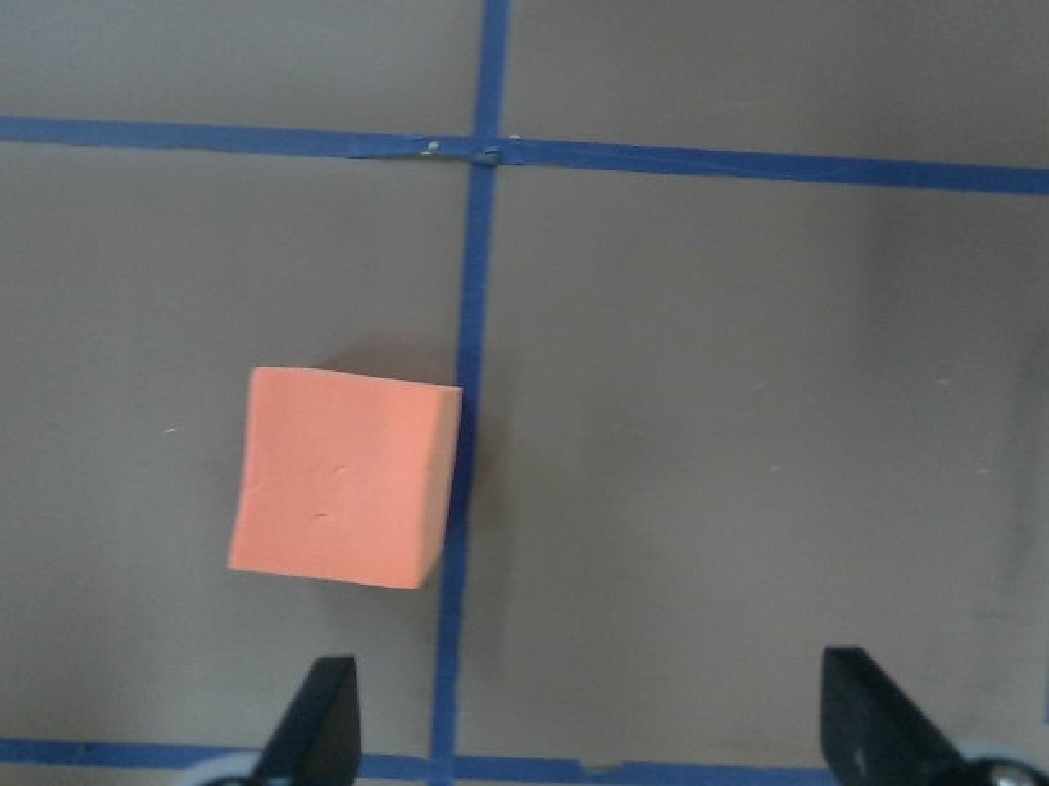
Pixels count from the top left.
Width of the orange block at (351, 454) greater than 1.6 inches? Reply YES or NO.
YES.
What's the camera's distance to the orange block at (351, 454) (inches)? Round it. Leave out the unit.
9
